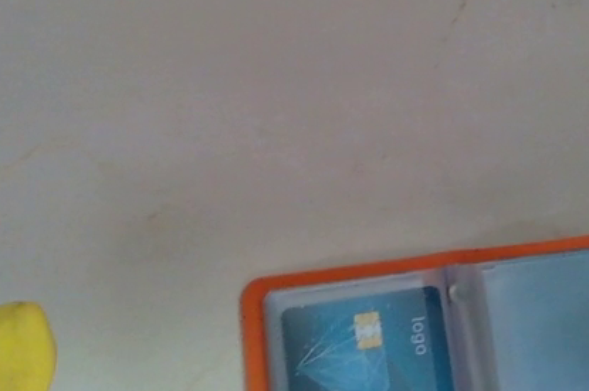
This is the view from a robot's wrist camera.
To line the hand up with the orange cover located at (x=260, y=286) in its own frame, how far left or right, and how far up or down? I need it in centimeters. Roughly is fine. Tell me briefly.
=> Go 2 cm left and 5 cm down.
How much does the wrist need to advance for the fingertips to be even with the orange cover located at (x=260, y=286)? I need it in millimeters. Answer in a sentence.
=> Measured along the approach axis, the fingertips are short of the orange cover located at (x=260, y=286) by 70 mm.
